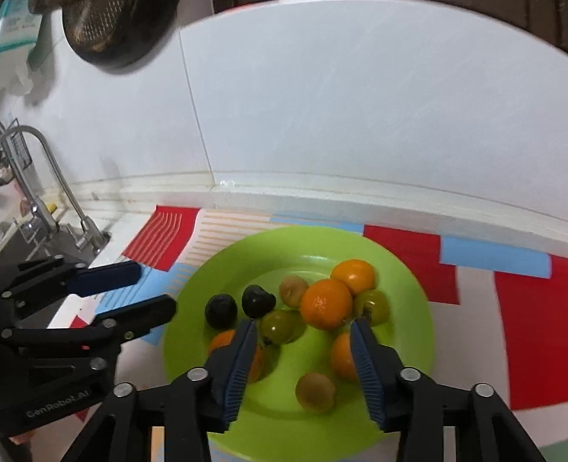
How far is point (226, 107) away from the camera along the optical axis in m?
0.250

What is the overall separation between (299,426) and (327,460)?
0.032 m

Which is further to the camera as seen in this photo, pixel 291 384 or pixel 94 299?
pixel 94 299

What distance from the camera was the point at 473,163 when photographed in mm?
197

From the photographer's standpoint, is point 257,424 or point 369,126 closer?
point 257,424

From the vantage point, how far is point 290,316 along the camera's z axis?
0.192m

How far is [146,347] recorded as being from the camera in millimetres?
205

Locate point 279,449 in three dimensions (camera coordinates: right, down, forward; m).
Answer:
(-0.005, 0.134, 0.121)

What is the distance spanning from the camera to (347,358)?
153 mm

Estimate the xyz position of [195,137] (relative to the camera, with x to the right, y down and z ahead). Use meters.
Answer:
(-0.107, -0.113, 0.287)

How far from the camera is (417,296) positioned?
0.617 ft

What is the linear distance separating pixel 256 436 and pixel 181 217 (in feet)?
0.909

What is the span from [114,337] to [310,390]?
118 mm

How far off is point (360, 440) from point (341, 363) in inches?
2.15

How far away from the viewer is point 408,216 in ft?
0.805

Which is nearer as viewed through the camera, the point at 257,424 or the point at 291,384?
the point at 257,424

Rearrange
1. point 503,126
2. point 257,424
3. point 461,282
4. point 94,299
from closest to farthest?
point 257,424 < point 503,126 < point 461,282 < point 94,299

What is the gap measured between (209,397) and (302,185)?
0.242m

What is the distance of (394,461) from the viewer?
110 millimetres

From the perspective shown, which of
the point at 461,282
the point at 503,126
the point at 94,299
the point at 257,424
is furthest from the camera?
the point at 94,299

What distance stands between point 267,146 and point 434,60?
186mm

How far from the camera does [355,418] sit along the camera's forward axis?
5.19 inches

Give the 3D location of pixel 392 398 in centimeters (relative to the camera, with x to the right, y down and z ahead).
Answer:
(3.3, 5.1, 6.3)
